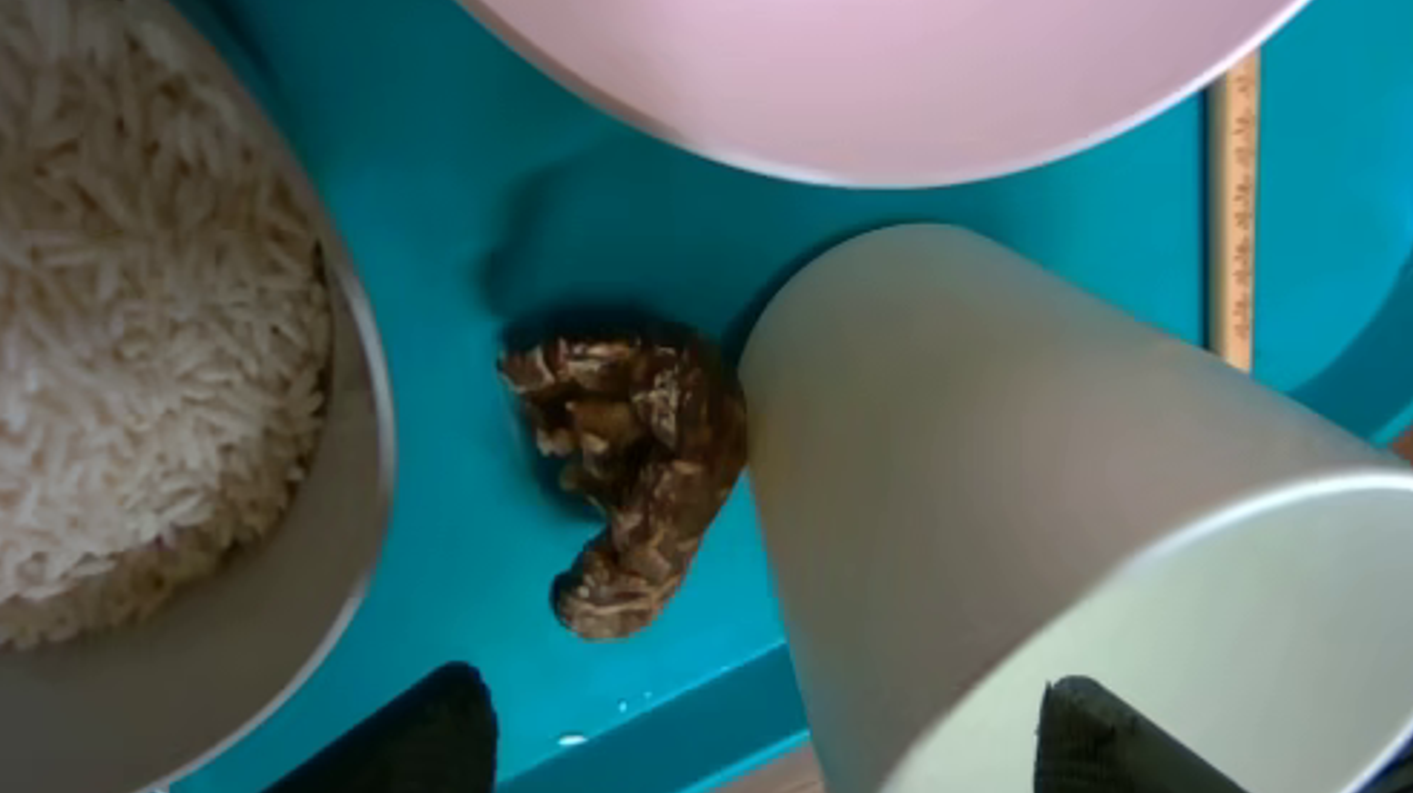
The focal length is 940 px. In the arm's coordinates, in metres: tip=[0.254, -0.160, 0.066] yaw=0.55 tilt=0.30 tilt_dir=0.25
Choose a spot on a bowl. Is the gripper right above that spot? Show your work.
Bowl: at (10, 742)
Where the gripper would land: (681, 481)
Offset right in the image ≈ -0.087 m
Offset up in the image ≈ -0.021 m
Image right, in the arm's axes = (cos(yaw), sin(yaw)) = (cos(0.55), sin(0.55)) = (0.853, 0.523)
Image up, in the arm's axes = (-sin(yaw), cos(yaw)) = (-0.523, 0.853)
Move = offset right * image right + offset up * image up = -0.087 * (0.853, 0.523) + (-0.021) * (-0.523, 0.853) = (-0.063, -0.063) m
Goal = tip + move = (0.254, -0.160) + (-0.063, -0.063) = (0.191, -0.223) m
Length of the move = sqrt((-0.063)^2 + (-0.063)^2) = 0.089 m
Lined up (within 0.02 m)? 0.089 >= 0.02, so no
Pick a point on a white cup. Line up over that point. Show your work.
White cup: at (1058, 507)
Where the gripper would land: (681, 481)
Offset right in the image ≈ 0.029 m
Offset up in the image ≈ 0.021 m (measured parallel to the ground, though from here the point appears below the landing spot)
Image right, in the arm's axes = (cos(yaw), sin(yaw)) = (cos(0.55), sin(0.55)) = (0.853, 0.523)
Image up, in the arm's axes = (-sin(yaw), cos(yaw)) = (-0.523, 0.853)
Move = offset right * image right + offset up * image up = 0.029 * (0.853, 0.523) + 0.021 * (-0.523, 0.853) = (0.014, 0.033) m
Goal = tip + move = (0.254, -0.160) + (0.014, 0.033) = (0.268, -0.127) m
Length of the move = sqrt(0.014^2 + 0.033^2) = 0.036 m
Lined up to begin with (within 0.02 m)? 0.036 >= 0.02, so no
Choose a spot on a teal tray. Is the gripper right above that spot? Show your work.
Teal tray: at (515, 208)
Where the gripper would land: (681, 481)
Offset right in the image ≈ -0.017 m
Offset up in the image ≈ 0.029 m
Image right, in the arm's axes = (cos(yaw), sin(yaw)) = (cos(0.55), sin(0.55)) = (0.853, 0.523)
Image up, in the arm's axes = (-sin(yaw), cos(yaw)) = (-0.523, 0.853)
Move = offset right * image right + offset up * image up = -0.017 * (0.853, 0.523) + 0.029 * (-0.523, 0.853) = (-0.030, 0.016) m
Goal = tip + move = (0.254, -0.160) + (-0.030, 0.016) = (0.224, -0.144) m
Length of the move = sqrt((-0.030)^2 + 0.016^2) = 0.034 m
Lined up (within 0.02 m)? 0.034 >= 0.02, so no
